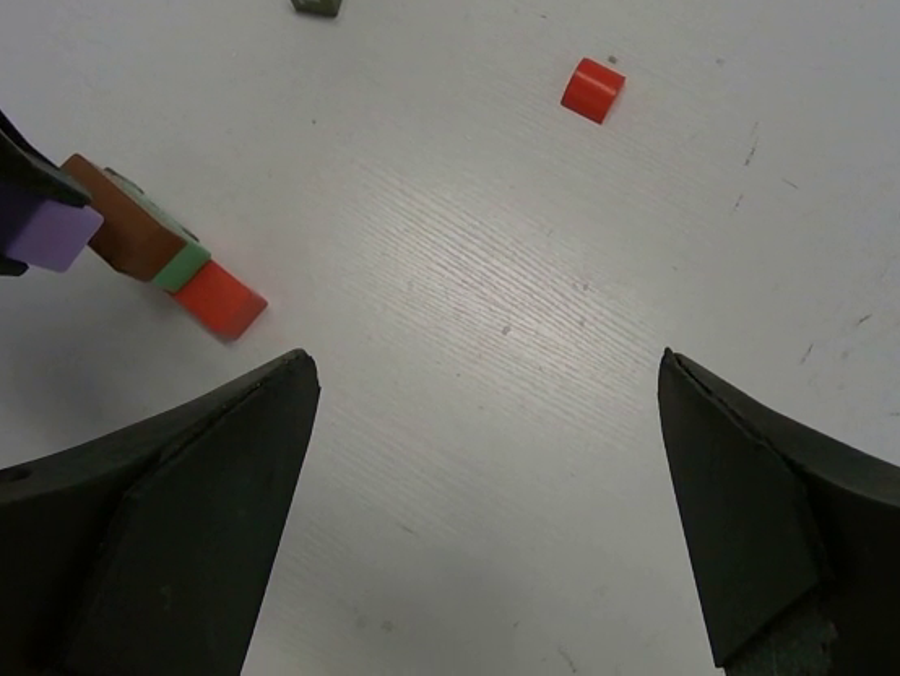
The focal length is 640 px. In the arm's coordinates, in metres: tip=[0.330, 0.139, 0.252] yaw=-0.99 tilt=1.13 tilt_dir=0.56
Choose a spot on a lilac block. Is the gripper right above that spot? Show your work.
Lilac block: at (43, 233)
Going straight down, the gripper lands at: (489, 419)
Gap right in the image ≈ -0.181 m
Gap up in the image ≈ 0.065 m
Image right, in the arm's axes = (cos(yaw), sin(yaw)) = (cos(-0.99), sin(-0.99)) = (0.549, -0.836)
Image up, in the arm's axes = (-sin(yaw), cos(yaw)) = (0.836, 0.549)
Move = gap right * image right + gap up * image up = -0.181 * (0.549, -0.836) + 0.065 * (0.836, 0.549) = (-0.045, 0.187) m
Target = tip + move = (0.330, 0.139) + (-0.045, 0.187) = (0.285, 0.326) m
Distance to move = sqrt((-0.045)^2 + 0.187^2) = 0.192 m
Lined up (within 0.02 m)? 0.192 >= 0.02, so no
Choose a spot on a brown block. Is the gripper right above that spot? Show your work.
Brown block: at (132, 241)
Going straight down, the gripper lands at: (489, 419)
Gap right in the image ≈ -0.173 m
Gap up in the image ≈ 0.078 m
Image right, in the arm's axes = (cos(yaw), sin(yaw)) = (cos(-0.99), sin(-0.99)) = (0.549, -0.836)
Image up, in the arm's axes = (-sin(yaw), cos(yaw)) = (0.836, 0.549)
Move = gap right * image right + gap up * image up = -0.173 * (0.549, -0.836) + 0.078 * (0.836, 0.549) = (-0.030, 0.187) m
Target = tip + move = (0.330, 0.139) + (-0.030, 0.187) = (0.300, 0.326) m
Distance to move = sqrt((-0.030)^2 + 0.187^2) = 0.189 m
Lined up (within 0.02 m)? 0.189 >= 0.02, so no
